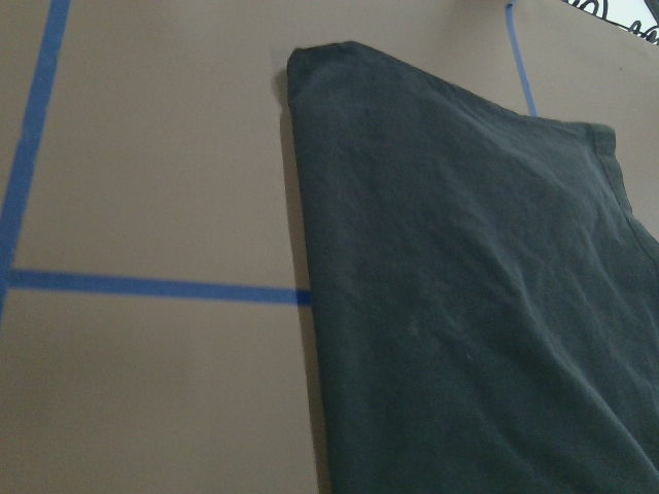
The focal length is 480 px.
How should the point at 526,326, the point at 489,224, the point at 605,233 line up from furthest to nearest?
the point at 605,233 → the point at 489,224 → the point at 526,326

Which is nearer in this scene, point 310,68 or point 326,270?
point 326,270

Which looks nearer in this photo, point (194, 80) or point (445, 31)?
point (194, 80)

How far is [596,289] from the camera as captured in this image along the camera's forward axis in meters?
0.384

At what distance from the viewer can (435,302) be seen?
0.985ft

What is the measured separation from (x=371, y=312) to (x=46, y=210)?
0.574 ft

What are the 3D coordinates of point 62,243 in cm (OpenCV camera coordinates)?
(-12.5, -0.3, 22.3)

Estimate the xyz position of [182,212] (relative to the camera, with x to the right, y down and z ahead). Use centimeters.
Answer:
(-7.8, -2.0, 25.5)

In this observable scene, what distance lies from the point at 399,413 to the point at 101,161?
207 mm

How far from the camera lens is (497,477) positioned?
279mm

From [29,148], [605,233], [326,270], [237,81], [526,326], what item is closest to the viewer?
[29,148]

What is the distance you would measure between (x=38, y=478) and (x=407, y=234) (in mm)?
229

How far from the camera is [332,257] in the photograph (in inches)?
11.06

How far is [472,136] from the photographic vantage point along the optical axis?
37.8 cm

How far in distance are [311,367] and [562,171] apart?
301 millimetres

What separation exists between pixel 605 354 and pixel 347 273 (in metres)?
0.221

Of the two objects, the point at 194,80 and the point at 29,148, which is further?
the point at 194,80

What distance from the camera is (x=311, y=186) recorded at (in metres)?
0.293

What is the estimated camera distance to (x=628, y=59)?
1.892 feet

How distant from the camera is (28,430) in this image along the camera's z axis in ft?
0.635

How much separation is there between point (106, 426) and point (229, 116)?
181 millimetres

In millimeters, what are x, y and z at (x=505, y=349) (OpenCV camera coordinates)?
(114, 65, 311)

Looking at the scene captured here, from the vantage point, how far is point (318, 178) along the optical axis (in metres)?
0.296
